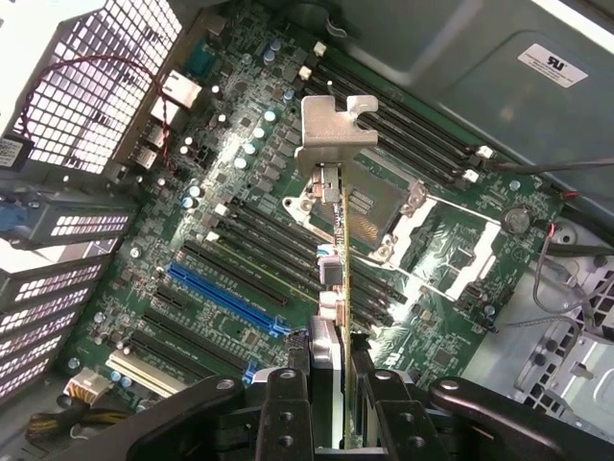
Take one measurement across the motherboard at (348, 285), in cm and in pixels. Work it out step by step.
Real size ≈ 29.7 cm
Endpoints: (140, 176), (474, 352)
Size in the image = √((474 − 140)² + (352 − 176)²) = 378 px
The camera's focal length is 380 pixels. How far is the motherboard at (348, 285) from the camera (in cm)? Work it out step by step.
Depth = focal length × real size ÷ size in the image = 380 × 29.7 ÷ 378 = 29.9 cm
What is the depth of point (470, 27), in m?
0.191
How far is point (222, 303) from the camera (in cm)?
29.1
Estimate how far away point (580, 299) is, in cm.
30.6
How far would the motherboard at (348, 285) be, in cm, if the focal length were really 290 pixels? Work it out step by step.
Depth = focal length × real size ÷ size in the image = 290 × 29.7 ÷ 378 = 22.8 cm
